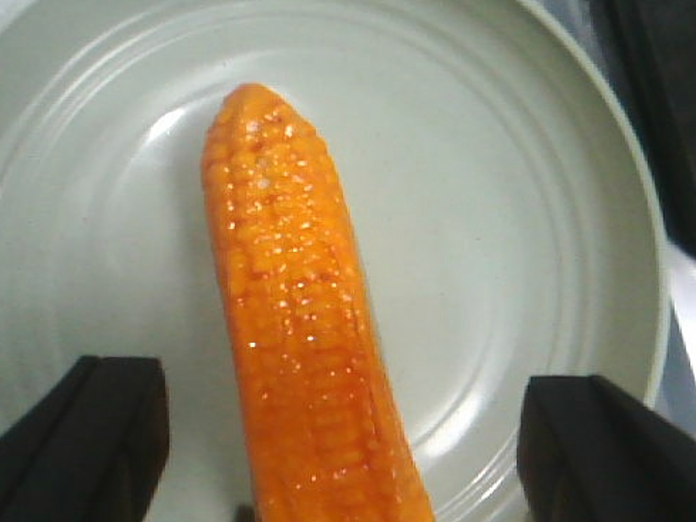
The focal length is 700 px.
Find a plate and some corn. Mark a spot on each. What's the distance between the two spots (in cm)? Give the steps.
Plate: pixel (51, 239), depth ≈ 19.0 cm
Corn: pixel (342, 502), depth ≈ 15.5 cm
Offset in the image plane ≈ 9.9 cm
Depth offset = 19.0 - 15.5 = 3.5 cm
Distance = sqrt(offset in the image plane^2 + depth offset^2) = sqrt(9.9^2 + 3.5^2) = 10.5 cm
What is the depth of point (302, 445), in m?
0.156
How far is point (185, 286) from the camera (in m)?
0.195
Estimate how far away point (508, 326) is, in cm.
20.4
